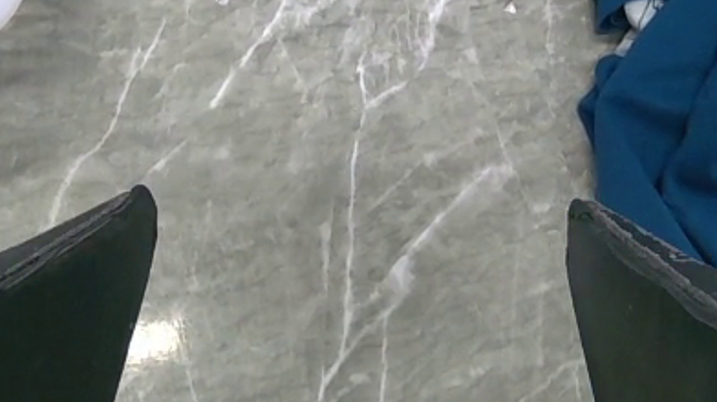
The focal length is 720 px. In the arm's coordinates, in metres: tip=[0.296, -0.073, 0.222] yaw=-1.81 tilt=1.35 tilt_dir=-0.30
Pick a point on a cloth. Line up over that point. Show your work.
Cloth: pixel (716, 112)
Where the gripper would land: (257, 357)
Offset right in the picture ≈ 0.222 m
Offset up in the picture ≈ 0.125 m
Picture right, in the arm's axes = (cos(yaw), sin(yaw)) = (cos(-1.81), sin(-1.81)) = (-0.237, -0.972)
Picture up, in the arm's axes = (-sin(yaw), cos(yaw)) = (0.972, -0.237)
Move = offset right * picture right + offset up * picture up = 0.222 * (-0.237, -0.972) + 0.125 * (0.972, -0.237) = (0.069, -0.245) m
Goal = tip + move = (0.296, -0.073) + (0.069, -0.245) = (0.365, -0.318) m
Length of the move = sqrt(0.069^2 + (-0.245)^2) = 0.255 m
Lined up to begin with (within 0.02 m)? 0.255 >= 0.02, so no
